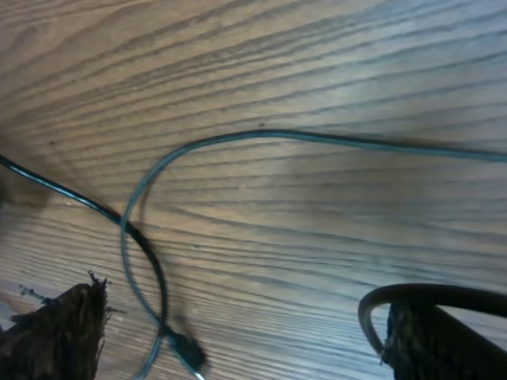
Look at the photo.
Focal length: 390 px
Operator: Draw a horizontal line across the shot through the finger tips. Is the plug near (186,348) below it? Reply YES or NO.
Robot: YES.
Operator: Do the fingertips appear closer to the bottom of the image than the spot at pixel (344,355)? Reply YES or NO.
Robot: NO.
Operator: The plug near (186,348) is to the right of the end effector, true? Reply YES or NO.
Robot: NO
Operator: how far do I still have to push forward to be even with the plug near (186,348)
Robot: Approximately 100 millimeters.
